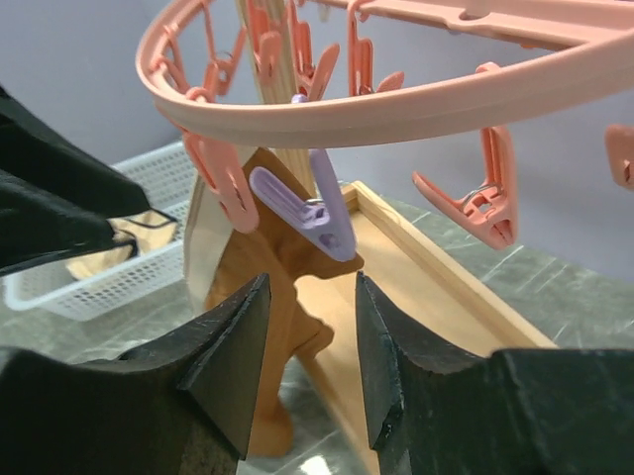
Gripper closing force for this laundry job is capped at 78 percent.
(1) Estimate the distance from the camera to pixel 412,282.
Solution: 54.8 cm
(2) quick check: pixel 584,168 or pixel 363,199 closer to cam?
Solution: pixel 584,168
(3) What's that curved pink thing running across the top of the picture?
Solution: It is the rim of a plastic drying hanger with clips hanging from it.
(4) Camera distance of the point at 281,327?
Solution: 30.4 cm
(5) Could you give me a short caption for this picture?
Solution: A robot gripper works near a pink drying hanger with clips, with a brown item and containers behind it.
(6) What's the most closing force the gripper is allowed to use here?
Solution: The gripper may use at most 78 percent closing force.
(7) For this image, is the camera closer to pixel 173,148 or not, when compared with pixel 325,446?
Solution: no
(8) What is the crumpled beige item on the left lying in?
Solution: A white basket
